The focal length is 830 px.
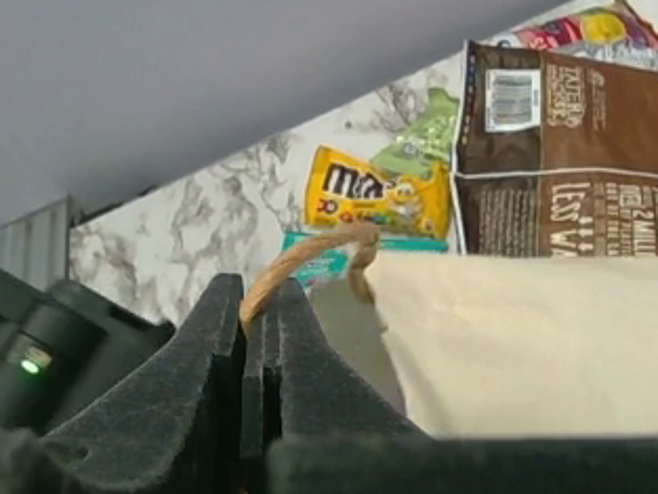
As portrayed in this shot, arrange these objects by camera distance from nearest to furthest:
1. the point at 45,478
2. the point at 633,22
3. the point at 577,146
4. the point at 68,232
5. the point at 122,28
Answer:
1. the point at 45,478
2. the point at 577,146
3. the point at 633,22
4. the point at 122,28
5. the point at 68,232

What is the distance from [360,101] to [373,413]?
0.693 metres

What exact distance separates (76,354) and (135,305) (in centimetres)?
42.5

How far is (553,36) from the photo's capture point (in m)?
0.649

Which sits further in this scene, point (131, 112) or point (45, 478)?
point (131, 112)

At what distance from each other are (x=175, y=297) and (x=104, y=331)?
0.399m

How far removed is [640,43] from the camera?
60.8cm

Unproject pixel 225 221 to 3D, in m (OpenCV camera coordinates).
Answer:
(-0.091, -0.023, 0.731)

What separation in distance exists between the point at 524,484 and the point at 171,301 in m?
0.681

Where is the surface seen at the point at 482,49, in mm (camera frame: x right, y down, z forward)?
(97, -125, 520)

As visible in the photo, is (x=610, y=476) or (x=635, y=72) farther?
(x=635, y=72)

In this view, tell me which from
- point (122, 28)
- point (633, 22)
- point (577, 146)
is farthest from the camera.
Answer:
point (122, 28)

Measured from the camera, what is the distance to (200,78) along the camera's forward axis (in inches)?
29.72

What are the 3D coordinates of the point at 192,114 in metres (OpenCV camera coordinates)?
(-0.131, -0.128, 0.785)

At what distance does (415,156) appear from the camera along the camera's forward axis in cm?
67.8

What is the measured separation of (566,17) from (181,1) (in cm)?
32.0

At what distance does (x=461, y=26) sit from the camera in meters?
0.770

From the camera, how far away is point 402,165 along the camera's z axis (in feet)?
2.206

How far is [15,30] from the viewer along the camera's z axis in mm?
681

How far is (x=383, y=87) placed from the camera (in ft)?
2.499

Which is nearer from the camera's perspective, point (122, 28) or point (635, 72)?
point (635, 72)

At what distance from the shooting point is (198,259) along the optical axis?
28.25 inches

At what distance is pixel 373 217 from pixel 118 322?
34.6 centimetres
